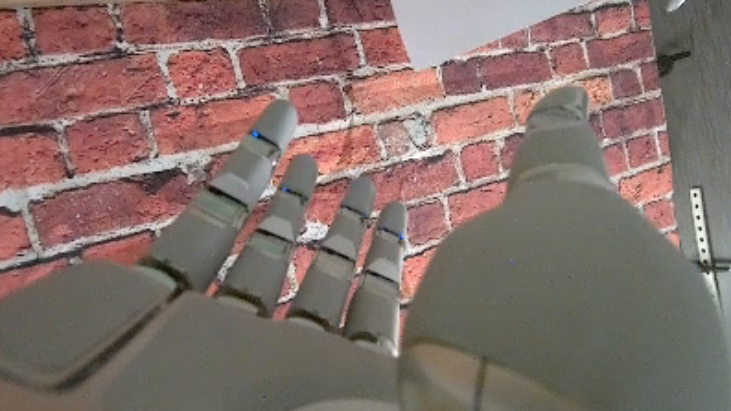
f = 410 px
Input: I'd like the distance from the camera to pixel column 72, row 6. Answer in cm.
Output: about 50.7 centimetres
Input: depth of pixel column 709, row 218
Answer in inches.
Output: about 68.6 inches
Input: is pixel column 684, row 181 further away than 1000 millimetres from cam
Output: yes
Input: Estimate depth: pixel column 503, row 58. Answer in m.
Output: about 0.785 metres
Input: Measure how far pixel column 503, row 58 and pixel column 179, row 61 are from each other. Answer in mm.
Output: about 566 millimetres
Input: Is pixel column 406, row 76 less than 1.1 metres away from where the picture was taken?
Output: yes
